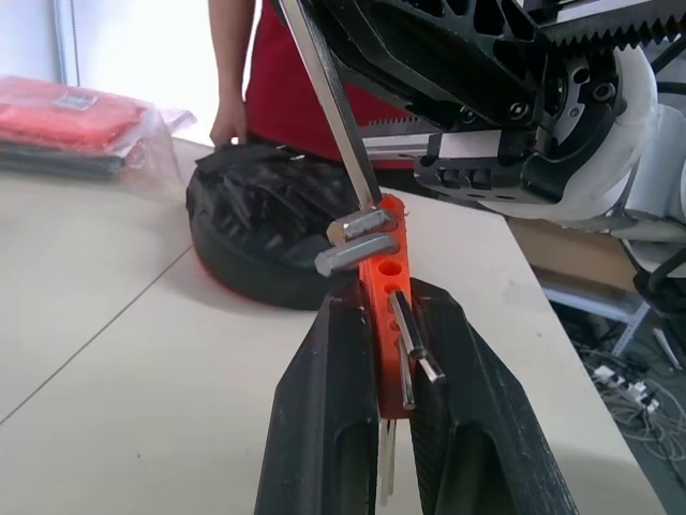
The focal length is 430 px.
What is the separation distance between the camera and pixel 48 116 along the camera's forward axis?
18.33 inches

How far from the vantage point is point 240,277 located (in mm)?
346

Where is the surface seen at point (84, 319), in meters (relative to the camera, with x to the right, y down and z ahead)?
(-0.184, 0.042, 0.298)

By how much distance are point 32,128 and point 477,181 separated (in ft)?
1.67

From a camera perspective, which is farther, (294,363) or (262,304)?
(262,304)

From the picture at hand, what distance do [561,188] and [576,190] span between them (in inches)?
0.74

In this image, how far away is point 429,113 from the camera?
0.382ft

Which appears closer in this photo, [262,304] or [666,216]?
[666,216]

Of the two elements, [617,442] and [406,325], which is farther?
[617,442]

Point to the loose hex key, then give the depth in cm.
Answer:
[334, 118], 8.1 cm

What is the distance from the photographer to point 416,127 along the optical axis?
127 millimetres

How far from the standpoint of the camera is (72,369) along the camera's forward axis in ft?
0.85

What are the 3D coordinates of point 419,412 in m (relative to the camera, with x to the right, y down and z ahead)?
(0.012, 0.024, 0.067)

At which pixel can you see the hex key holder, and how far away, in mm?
(385,281), 80 mm

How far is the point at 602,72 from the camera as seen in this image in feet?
0.34

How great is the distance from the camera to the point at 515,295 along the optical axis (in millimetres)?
481

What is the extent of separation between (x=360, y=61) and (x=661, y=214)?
14.9cm

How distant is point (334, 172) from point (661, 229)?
0.31 metres

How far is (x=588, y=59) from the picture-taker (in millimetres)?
105
